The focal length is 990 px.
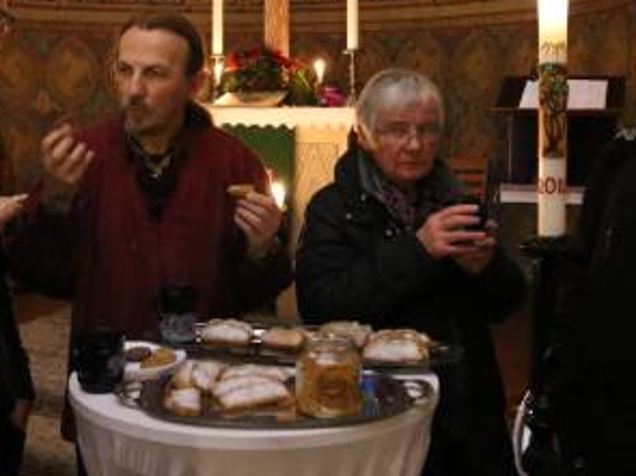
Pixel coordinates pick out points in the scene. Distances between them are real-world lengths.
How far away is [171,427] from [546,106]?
3.24 ft

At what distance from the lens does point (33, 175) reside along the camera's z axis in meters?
7.42

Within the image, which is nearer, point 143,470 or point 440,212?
point 143,470

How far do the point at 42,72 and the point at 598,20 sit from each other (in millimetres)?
4030

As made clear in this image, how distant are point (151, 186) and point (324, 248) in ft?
1.29

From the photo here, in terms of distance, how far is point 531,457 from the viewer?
94.6 inches

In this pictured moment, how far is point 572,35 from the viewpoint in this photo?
6.93 meters

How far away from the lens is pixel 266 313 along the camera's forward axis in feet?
15.7

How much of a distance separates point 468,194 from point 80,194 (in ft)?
2.67

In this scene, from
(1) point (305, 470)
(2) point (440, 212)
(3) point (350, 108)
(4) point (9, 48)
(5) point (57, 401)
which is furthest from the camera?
(4) point (9, 48)

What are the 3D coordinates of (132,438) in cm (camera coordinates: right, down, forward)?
(-29, 31, 152)

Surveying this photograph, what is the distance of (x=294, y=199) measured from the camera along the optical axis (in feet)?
16.0

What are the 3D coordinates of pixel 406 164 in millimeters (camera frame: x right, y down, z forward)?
(183, -154, 2120)

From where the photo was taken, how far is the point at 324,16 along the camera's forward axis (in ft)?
26.2

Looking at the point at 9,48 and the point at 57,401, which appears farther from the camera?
the point at 9,48

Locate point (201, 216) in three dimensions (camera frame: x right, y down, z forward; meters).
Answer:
(-0.25, -0.05, 2.10)

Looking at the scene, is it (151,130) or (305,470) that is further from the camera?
(151,130)

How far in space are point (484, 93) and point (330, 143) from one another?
2.95 metres

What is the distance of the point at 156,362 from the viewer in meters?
1.74

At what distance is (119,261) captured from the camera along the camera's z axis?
206 centimetres

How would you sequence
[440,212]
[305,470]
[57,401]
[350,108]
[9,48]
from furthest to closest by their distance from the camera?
[9,48]
[350,108]
[57,401]
[440,212]
[305,470]

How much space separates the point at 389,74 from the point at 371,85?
0.04 metres

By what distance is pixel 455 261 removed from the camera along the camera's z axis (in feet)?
6.83
